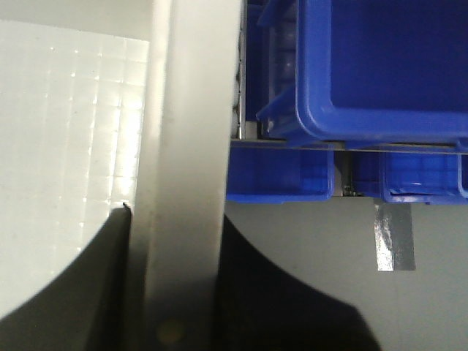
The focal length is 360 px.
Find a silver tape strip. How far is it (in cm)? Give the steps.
Position in the image: (395, 237)
Edges: (375, 236), (413, 233)
Apparent size = sqrt((413 - 375)^2 + (236 - 233)^2) = 38 px
Actual size: about 12.2 cm
Depth = focal length * actual size / apparent size = 360 * 12.2 / 38 = 115.6 cm
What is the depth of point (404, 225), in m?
1.21
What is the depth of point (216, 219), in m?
0.08
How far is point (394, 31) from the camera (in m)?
0.41
